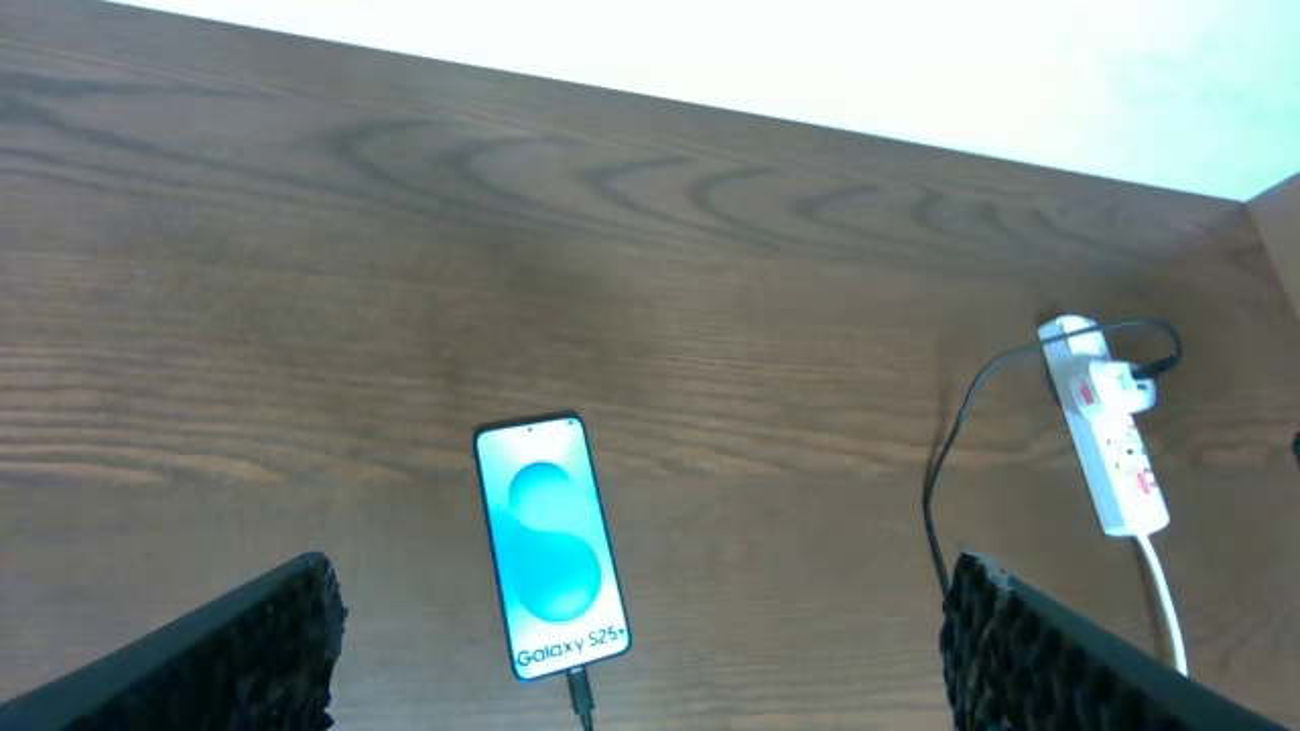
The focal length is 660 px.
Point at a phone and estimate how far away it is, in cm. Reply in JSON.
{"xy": [553, 555], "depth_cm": 42.3}
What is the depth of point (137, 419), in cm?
38.8
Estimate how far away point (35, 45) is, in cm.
45.3
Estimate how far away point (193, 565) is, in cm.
37.0
